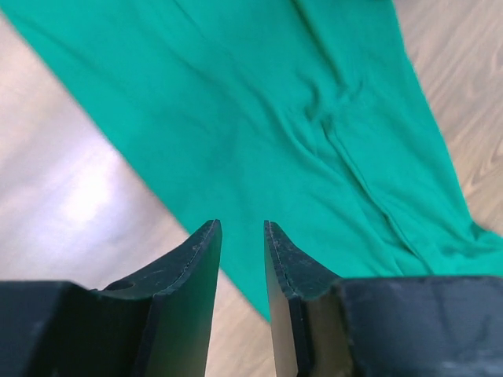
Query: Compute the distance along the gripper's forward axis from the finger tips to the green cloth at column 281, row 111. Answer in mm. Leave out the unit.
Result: 97
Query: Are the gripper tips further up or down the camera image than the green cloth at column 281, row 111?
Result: down
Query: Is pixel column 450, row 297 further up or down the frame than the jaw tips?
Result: down
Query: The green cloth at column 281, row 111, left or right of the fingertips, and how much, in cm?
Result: 2.6 right
